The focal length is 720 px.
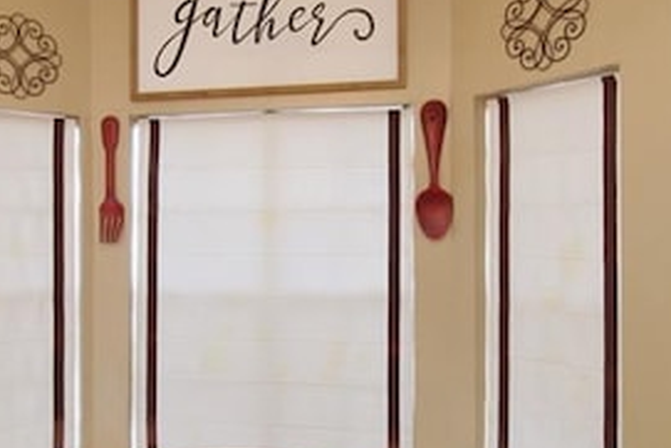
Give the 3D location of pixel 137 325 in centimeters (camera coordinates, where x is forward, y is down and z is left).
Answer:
(295, 43, 85)

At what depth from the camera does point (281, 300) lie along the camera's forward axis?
9.58 feet

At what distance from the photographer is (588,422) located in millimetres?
2490

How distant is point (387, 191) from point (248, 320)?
77cm

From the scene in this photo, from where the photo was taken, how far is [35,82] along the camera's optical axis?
2.86 m

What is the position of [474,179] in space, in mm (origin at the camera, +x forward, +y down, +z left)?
(2785, -162, -501)

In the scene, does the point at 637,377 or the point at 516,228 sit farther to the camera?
the point at 516,228

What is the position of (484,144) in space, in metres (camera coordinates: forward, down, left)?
(2.81, -0.29, -0.54)

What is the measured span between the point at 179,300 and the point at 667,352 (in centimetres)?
178

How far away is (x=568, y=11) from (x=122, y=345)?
2.10 metres

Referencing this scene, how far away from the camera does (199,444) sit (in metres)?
2.90

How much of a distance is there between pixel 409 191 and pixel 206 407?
121 cm

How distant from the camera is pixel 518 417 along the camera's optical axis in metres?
2.69

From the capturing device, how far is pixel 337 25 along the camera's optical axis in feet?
9.48

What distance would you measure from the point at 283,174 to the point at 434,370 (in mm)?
977

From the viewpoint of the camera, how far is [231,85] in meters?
2.92

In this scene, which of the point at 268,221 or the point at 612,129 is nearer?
the point at 612,129

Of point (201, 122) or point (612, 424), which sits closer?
point (612, 424)

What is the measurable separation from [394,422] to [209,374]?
0.78 metres

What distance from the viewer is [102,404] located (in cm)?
292

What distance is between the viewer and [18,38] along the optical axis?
2827 mm
